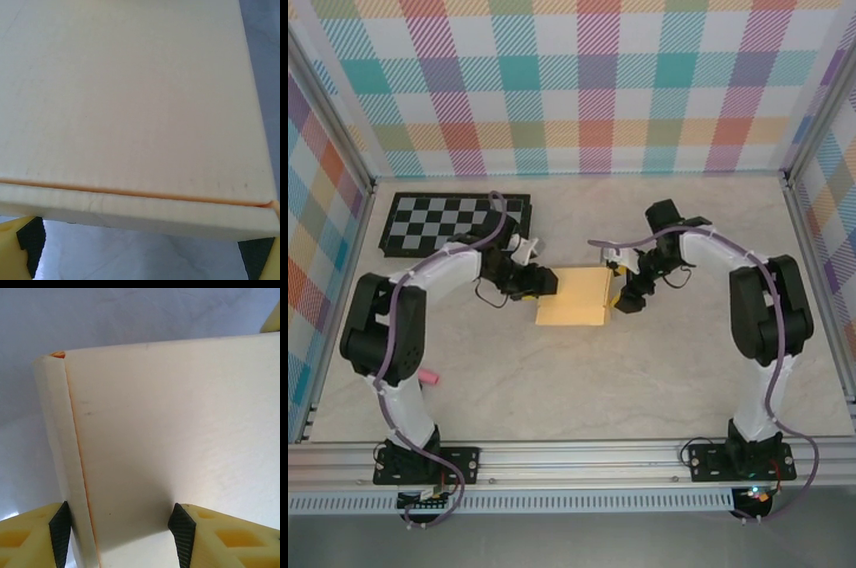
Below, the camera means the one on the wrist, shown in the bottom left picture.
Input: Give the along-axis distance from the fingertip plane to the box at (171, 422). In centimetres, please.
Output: 1.5 cm.
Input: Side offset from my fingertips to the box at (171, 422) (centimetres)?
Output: Right: 1.9 cm.
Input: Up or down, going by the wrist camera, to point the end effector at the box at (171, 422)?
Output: Up.
